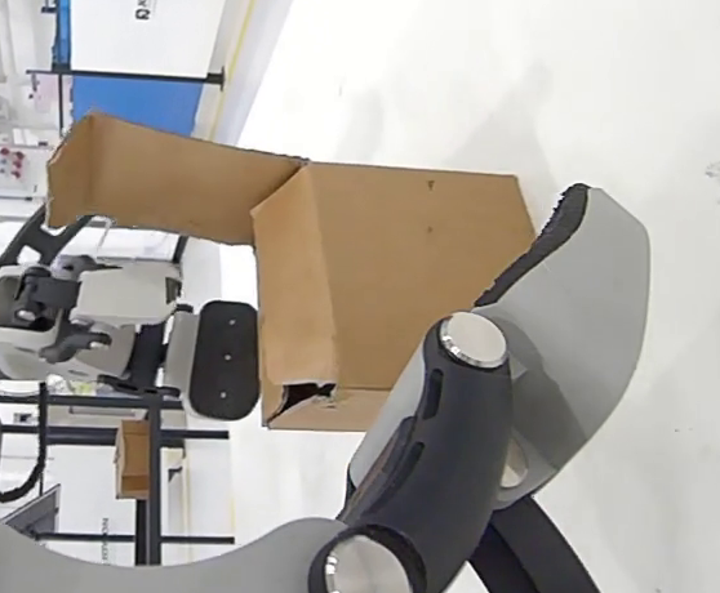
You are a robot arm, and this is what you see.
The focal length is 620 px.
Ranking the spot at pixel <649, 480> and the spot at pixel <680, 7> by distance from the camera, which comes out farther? The spot at pixel <649, 480>
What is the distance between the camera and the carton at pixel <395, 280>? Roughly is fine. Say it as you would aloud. Twenty-three centimetres
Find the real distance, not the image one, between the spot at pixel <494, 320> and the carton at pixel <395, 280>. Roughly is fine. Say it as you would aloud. Thirteen centimetres
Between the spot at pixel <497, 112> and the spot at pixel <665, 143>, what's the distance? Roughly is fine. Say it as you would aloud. Eight centimetres
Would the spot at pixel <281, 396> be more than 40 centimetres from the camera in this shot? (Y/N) N
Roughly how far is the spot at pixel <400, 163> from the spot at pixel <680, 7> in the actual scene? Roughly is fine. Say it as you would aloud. Eighteen centimetres
